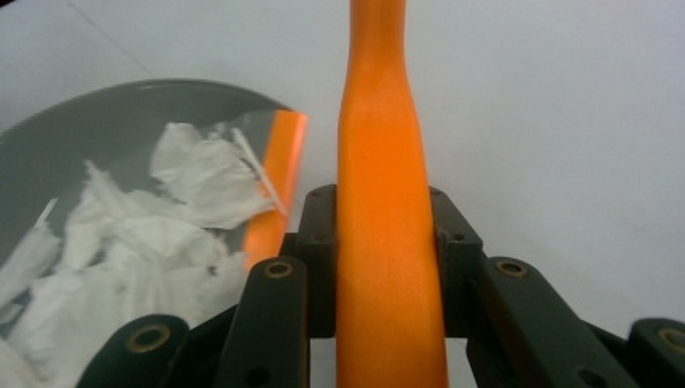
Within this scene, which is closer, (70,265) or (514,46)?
(70,265)

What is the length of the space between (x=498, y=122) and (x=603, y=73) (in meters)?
0.069

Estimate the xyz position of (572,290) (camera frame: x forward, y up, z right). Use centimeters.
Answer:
(13.9, -3.9, 9.2)

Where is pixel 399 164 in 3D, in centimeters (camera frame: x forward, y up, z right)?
(9.0, 0.7, 1.5)

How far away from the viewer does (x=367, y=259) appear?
0.079 metres

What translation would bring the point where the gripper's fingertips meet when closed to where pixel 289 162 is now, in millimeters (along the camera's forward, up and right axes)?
(69, 23, -36)

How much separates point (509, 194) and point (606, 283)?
0.051 metres

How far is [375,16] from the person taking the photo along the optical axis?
9.9 cm

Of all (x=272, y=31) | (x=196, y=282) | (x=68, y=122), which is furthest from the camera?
(x=272, y=31)

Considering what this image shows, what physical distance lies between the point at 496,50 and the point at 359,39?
0.467 feet

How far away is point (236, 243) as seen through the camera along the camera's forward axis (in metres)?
0.164

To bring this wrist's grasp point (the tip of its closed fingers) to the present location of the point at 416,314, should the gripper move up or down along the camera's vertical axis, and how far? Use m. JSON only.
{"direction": "down", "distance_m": 0.019}

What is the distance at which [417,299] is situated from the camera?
74mm

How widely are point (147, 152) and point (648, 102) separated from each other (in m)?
0.270

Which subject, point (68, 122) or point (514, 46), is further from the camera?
point (514, 46)

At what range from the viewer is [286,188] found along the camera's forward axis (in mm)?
175

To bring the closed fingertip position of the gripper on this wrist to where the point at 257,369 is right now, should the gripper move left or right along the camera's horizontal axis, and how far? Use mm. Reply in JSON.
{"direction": "left", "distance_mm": 20}

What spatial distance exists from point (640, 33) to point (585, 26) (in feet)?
0.093

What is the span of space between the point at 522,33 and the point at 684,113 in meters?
0.093

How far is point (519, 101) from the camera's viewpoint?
18.9 cm

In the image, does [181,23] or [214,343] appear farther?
[181,23]

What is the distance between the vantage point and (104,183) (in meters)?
0.191

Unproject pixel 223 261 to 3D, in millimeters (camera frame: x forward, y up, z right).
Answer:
(160, -31, -54)

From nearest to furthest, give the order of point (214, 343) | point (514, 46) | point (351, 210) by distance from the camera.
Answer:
point (214, 343) < point (351, 210) < point (514, 46)

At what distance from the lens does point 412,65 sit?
0.211 m

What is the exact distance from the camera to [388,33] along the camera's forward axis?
0.101 metres

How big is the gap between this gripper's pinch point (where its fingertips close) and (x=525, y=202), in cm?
8.9
